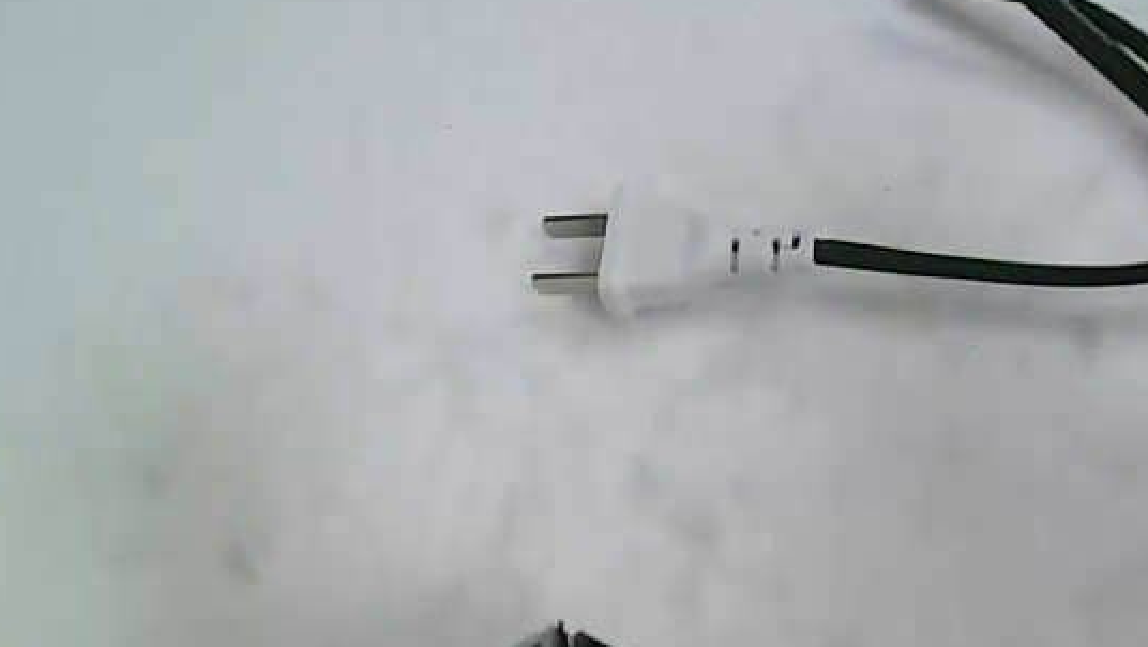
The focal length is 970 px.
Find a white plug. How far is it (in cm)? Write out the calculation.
Position in the image: (669, 256)
Edges: (666, 305), (685, 206)
Size in the image = √((685 − 666)² + (305 − 206)²) = 101 px
True size ≈ 1.7 cm
Distance from the camera = focal length × true size ÷ size in the image = 970 × 1.7 ÷ 101 = 16.3 cm
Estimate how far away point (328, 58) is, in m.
0.191
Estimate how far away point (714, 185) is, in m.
0.172
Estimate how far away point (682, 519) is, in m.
0.155
